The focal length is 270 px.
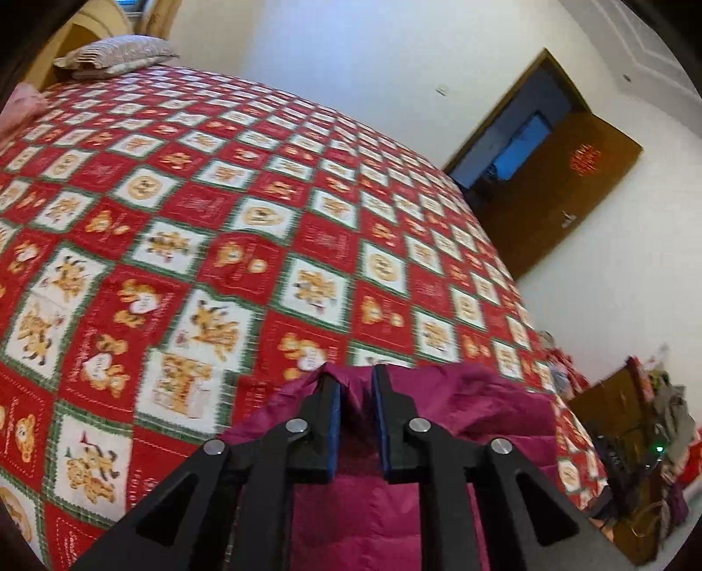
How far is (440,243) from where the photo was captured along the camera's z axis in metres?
0.603

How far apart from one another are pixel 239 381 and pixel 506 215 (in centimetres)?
287.8

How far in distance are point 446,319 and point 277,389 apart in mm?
307

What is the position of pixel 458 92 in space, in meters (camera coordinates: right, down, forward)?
(0.832, -1.675, 1.549)

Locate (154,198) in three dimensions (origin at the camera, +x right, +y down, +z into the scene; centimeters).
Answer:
(-27.5, -14.3, 27.7)

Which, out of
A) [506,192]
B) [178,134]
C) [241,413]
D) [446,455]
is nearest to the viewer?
[446,455]

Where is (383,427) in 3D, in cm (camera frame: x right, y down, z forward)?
(0.9, 4.0, 8.0)

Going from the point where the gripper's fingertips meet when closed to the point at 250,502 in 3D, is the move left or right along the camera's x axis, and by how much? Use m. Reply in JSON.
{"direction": "left", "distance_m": 0.024}

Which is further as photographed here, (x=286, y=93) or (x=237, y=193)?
(x=286, y=93)

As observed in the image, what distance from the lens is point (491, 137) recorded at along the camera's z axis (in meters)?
3.221

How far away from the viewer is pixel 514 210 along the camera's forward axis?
2261 mm

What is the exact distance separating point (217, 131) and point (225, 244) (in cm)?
36.2

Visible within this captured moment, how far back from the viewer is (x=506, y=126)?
3037 mm

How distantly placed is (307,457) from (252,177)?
1.466 feet

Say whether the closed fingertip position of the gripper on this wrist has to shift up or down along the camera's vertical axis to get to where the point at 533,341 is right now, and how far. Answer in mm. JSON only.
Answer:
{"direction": "down", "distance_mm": 67}

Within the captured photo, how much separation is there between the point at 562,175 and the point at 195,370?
2.848m

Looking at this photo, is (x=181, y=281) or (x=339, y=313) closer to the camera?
(x=181, y=281)

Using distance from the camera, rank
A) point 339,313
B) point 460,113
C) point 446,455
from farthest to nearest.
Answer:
point 460,113
point 339,313
point 446,455

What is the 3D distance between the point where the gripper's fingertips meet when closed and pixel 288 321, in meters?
0.166

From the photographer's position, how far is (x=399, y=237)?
0.505m

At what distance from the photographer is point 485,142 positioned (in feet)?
10.841

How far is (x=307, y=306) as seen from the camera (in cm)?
30.5

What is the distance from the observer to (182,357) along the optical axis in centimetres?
19.9

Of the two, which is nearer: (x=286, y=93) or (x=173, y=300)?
(x=173, y=300)

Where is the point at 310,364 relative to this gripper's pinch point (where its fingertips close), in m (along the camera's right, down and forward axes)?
(-0.043, 0.027, 0.134)

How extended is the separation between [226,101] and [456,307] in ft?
2.732

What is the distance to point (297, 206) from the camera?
1.312 feet
